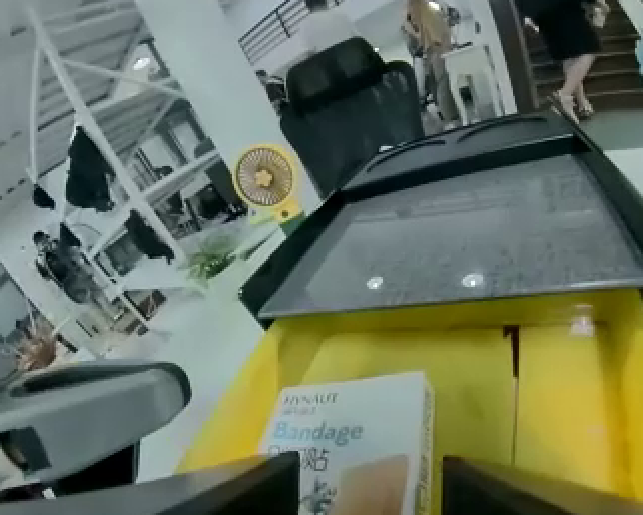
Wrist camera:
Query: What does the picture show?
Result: A tilted close view of a bandage box in an open yellow container, with a busy office-like room behind it.
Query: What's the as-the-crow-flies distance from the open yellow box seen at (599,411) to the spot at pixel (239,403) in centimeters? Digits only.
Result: 18.1
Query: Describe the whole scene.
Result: A white box labelled "Bandage" sits inside an open yellow container with a dark lid or tray at its far side. Behind it are a small yellow fan, a black office chair and a green plant. People and white metal framing can be seen in the background of what looks like an office.
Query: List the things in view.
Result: Bandage box, yellow container, yellow fan, black chair, plant, people, stairs
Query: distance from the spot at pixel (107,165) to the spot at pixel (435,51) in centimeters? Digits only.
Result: 276.2
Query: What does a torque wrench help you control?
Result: How tightly a bolt or nut is turned
